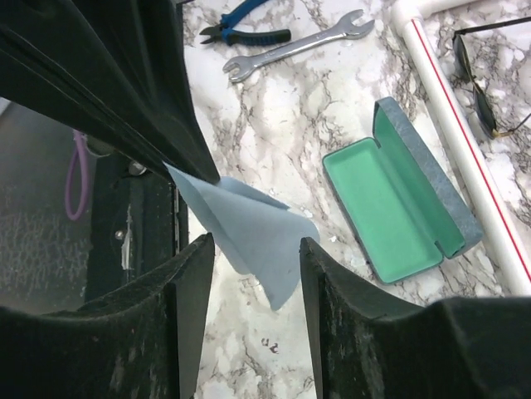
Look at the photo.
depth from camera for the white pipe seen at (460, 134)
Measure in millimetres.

Around 343 mm.

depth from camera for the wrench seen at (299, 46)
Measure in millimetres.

Around 475 mm.

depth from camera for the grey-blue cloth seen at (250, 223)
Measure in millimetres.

Around 147 mm.

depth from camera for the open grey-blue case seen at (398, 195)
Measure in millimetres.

Around 355 mm.

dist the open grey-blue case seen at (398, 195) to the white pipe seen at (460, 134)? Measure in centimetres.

roughly 9.1 cm

